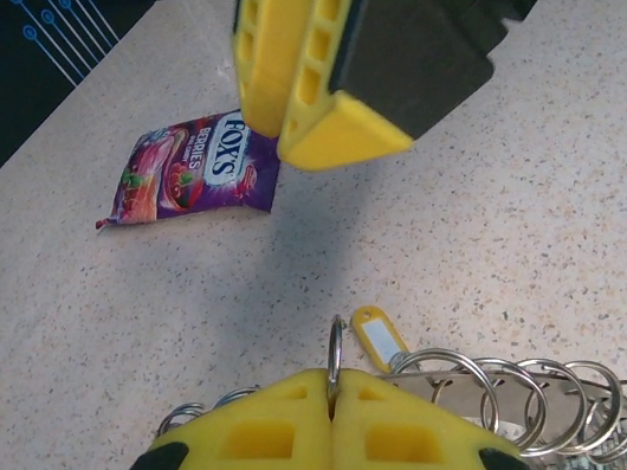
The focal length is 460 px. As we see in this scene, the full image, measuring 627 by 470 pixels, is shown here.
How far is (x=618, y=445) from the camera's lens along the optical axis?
18.9 centimetres

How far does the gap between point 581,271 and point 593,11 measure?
10.92 inches

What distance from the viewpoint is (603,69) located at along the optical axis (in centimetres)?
35.5

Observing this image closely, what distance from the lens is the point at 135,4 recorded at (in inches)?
28.85

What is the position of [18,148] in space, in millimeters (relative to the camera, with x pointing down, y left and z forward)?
(-112, 382, 600)

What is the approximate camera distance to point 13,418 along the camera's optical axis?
339mm

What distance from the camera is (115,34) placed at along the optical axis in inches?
27.93

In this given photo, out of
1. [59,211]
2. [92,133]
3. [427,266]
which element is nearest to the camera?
[427,266]

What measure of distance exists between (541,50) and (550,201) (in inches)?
6.75

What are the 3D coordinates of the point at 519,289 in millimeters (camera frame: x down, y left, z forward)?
(33, -124, 272)

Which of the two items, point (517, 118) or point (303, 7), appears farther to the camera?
point (517, 118)

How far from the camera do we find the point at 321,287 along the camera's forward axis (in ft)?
1.05

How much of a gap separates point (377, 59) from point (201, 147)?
319 millimetres

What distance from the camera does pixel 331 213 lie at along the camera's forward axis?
35.9 centimetres

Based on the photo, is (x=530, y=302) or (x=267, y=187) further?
(x=267, y=187)

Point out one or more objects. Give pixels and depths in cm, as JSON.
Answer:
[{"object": "candy packet", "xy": [191, 169], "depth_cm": 39.9}]

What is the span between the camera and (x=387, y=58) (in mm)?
119

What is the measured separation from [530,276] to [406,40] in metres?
0.20
